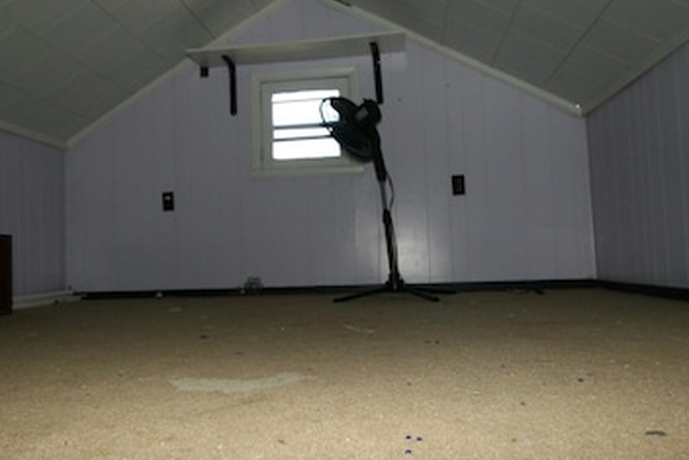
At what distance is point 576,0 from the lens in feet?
11.0

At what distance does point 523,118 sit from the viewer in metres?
4.82

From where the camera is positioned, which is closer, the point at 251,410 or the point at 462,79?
the point at 251,410

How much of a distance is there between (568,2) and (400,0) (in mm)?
1347

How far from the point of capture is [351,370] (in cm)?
143

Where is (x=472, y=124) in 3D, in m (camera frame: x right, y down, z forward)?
(1.02, -0.87, 4.82)

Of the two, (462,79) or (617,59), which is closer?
(617,59)

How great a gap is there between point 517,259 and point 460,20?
6.29 feet

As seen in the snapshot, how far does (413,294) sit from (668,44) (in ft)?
6.78

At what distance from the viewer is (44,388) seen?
1219 mm

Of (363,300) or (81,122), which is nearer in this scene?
(363,300)

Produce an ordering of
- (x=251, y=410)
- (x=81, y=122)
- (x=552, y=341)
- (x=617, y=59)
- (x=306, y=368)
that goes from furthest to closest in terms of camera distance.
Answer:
(x=81, y=122), (x=617, y=59), (x=552, y=341), (x=306, y=368), (x=251, y=410)

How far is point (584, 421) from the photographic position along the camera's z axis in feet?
3.24

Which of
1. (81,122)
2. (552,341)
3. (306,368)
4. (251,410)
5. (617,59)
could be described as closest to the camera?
(251,410)

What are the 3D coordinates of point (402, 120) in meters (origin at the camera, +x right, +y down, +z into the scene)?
(0.46, -0.92, 4.83)

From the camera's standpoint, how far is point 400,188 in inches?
188

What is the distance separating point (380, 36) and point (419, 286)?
2.03m

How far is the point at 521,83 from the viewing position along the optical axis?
4.78 m

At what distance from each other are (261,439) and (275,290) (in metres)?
3.85

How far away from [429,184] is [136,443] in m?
4.13

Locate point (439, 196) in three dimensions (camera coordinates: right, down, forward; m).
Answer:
(0.75, -0.28, 4.78)

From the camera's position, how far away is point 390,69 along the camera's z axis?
489 centimetres

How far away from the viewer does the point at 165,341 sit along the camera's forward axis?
2.01 meters
